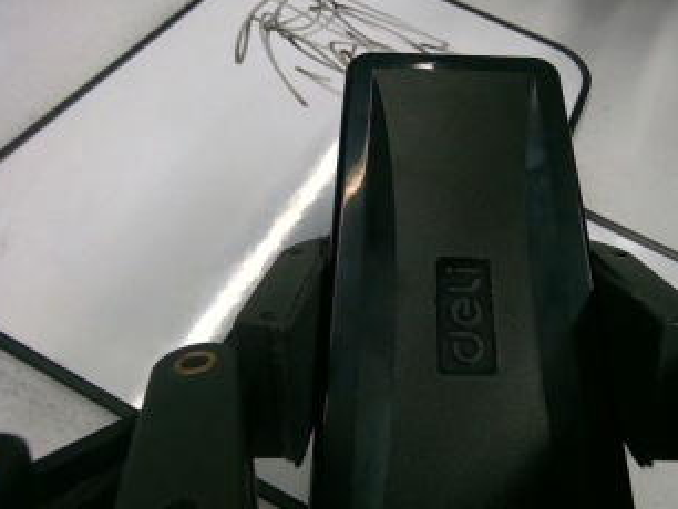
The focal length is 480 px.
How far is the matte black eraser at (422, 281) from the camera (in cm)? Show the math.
Real size ≈ 4.2 cm
Edges: (333, 281), (588, 281)
Size in pixels = 588 - 333 = 255 px
Depth = focal length * real size / size in pixels = 480 * 4.2 / 255 = 7.9 cm
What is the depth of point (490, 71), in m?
0.10
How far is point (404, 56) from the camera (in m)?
0.10
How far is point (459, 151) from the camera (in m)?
0.09
